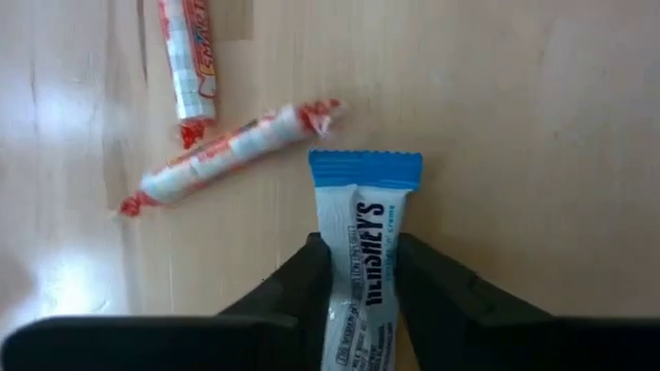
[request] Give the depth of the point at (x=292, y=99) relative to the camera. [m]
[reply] roughly 0.109 m
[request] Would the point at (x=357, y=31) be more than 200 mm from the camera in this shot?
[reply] no
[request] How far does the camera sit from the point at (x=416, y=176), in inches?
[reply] roughly 3.5 in
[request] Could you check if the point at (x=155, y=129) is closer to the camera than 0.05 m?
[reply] no
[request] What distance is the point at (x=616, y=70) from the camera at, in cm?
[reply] roughly 8.7 cm
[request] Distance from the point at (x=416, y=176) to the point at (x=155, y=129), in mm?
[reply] roughly 96 mm
